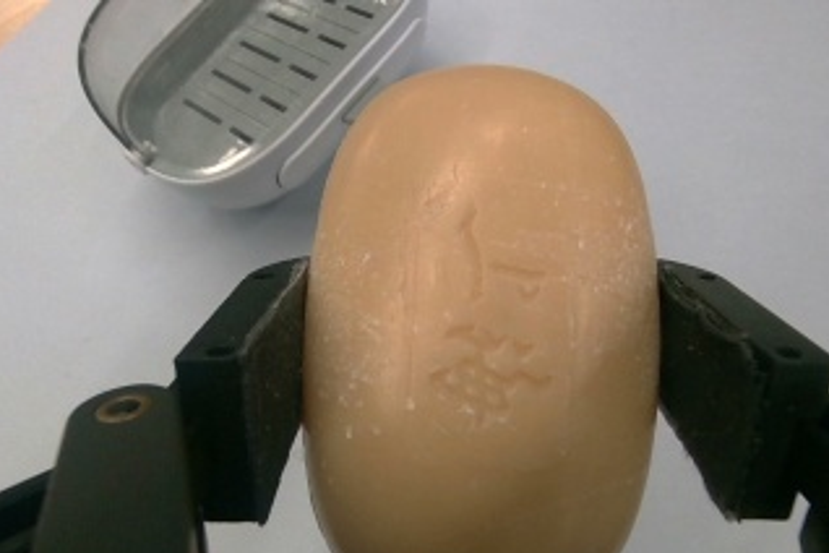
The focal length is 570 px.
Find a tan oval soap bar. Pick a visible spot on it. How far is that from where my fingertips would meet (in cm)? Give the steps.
Where the fingertips would meet: pixel (468, 288), depth ≈ 10.8 cm
Tan oval soap bar: pixel (483, 301), depth ≈ 7.7 cm
Forward = object depth - fingertip depth = 7.7 - 10.8 = -3.1 cm
Right of the fingertips ≈ 0.1 cm
Down from the fingertips ≈ 0.3 cm
Straight-line distance = sqrt(forward^2 + right^2 + down^2) = sqrt((-3.1)^2 + 0.1^2 + 0.3^2) = 3.1 cm
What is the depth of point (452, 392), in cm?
7.5
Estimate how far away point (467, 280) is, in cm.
7.7
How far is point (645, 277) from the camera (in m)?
0.09
